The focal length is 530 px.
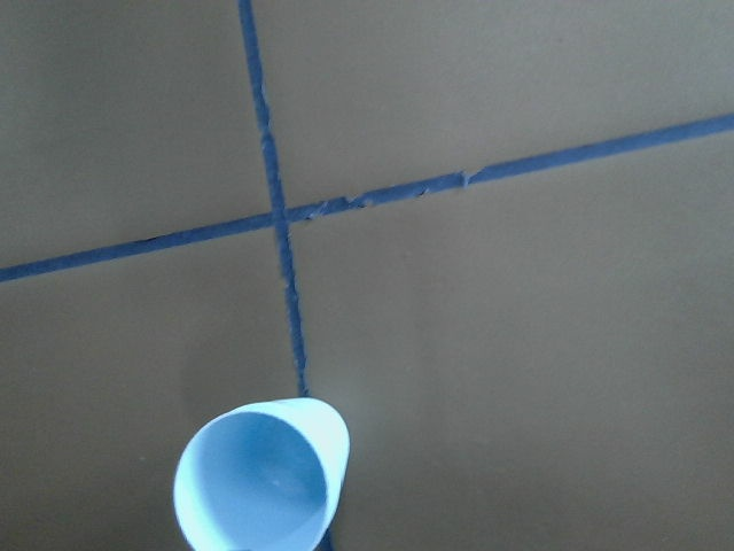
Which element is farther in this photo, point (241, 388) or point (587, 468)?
point (241, 388)

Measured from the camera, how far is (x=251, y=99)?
0.37m

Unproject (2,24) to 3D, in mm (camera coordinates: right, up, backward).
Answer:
(-281, 191, -404)

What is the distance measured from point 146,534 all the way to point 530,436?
0.868 ft

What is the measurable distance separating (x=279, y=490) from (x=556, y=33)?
1.116ft

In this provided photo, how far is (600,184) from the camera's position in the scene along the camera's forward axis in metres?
0.33

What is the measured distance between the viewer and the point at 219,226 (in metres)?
0.37

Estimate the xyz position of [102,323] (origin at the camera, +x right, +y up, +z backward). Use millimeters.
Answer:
(-188, -35, -375)

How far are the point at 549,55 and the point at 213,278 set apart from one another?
10.53 inches

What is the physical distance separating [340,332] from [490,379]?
0.10m

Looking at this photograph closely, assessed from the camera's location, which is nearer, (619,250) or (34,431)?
(619,250)

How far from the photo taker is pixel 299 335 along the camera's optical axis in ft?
1.16

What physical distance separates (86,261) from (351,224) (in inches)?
7.63

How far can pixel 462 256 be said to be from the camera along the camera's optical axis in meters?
0.34

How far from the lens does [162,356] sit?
367 millimetres

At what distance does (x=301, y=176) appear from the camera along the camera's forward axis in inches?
14.24

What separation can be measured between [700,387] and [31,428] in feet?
1.46

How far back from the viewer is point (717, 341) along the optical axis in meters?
0.32

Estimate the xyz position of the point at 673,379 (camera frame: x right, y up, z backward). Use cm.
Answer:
(18.5, -6.4, -32.0)

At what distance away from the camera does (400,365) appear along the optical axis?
344mm

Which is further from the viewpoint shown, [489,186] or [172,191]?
[172,191]
